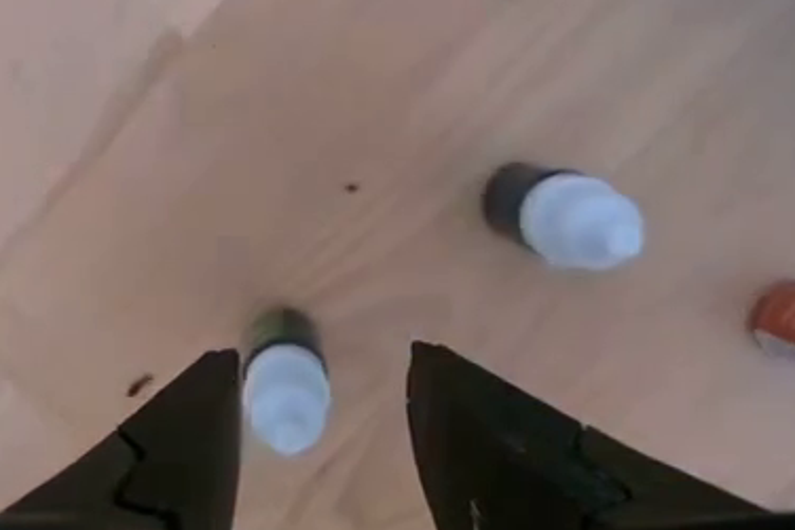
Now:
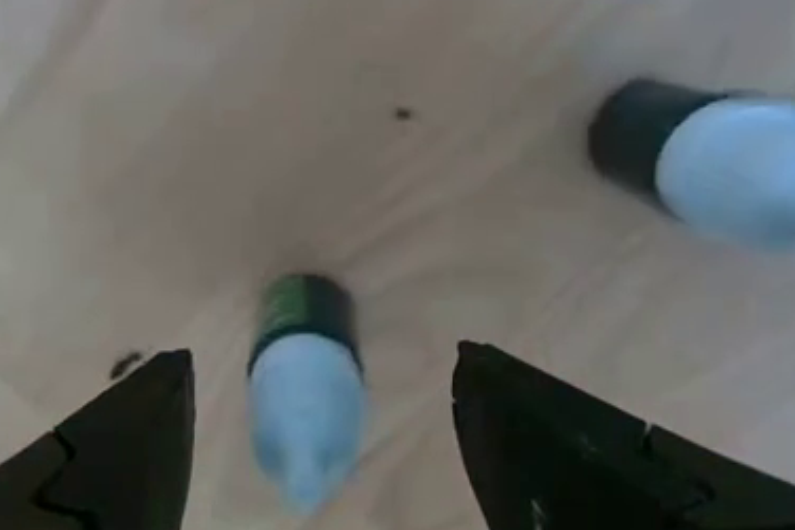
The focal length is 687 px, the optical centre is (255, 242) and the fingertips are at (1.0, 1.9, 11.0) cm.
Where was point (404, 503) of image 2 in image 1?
[363, 498]
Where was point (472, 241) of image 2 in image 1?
[404, 279]
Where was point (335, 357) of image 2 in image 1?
[309, 368]
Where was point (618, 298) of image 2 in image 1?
[513, 320]
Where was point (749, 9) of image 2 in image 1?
[578, 118]
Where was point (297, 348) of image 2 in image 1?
[279, 361]
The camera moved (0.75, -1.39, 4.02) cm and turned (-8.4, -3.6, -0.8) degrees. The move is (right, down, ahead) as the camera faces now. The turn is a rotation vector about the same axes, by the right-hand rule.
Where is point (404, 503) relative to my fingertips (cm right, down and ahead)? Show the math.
Match in image 1: (363, 498)
Lens distortion: small
Without the rotation = (363, 498) rotated by (8.4, 3.6, 0.8) degrees = (399, 392)
Parallax in y = 392 - 503 = -111 px
Pixels from centre = 392 - 242 = 150 px
Depth = (focal length * move down - pixels from centre * move ahead) / parallax = (687 * (-1.39) - 150 * 4.02) / (-111) = (-954.93 - 603) / (-111) = -1557.93 / (-111) = 14.0 cm
Right of the camera = (x - centre x) * depth / focal length = (404 - 255) * 14.0 / 687 = 3.0 cm
Down from the camera = (y - centre y) * depth / focal length = (503 - 242) * 14.0 / 687 = 5.3 cm
From the fingertips = (right, down, depth) - fingertips = (3.0, 5.3, 14.0) - (1.0, 1.9, 11.0) = (2.0, 3.4, 3.0) cm
Between the fingers? no
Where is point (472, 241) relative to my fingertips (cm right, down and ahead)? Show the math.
Match in image 1: (404, 279)
Lens distortion: small
Without the rotation = (404, 279) rotated by (8.4, 3.6, 0.8) degrees = (451, 180)
Parallax in y = 180 - 241 = -61 px
Pixels from centre = 180 - 242 = -62 px
Depth = (focal length * move down - pixels from centre * move ahead) / parallax = (687 * (-1.39) - (-62) * 4.02) / (-61) = (-954.93 - (-249.24)) / (-61) = -705.69 / (-61) = 11.6 cm
Right of the camera = (x - centre x) * depth / focal length = (472 - 255) * 11.6 / 687 = 3.7 cm
Down from the camera = (y - centre y) * depth / focal length = (241 - 242) * 11.6 / 687 = 0.0 cm
From the fingertips = (right, down, depth) - fingertips = (3.7, 0.0, 11.6) - (1.0, 1.9, 11.0) = (2.7, -1.9, 0.6) cm
Between the fingers? maybe
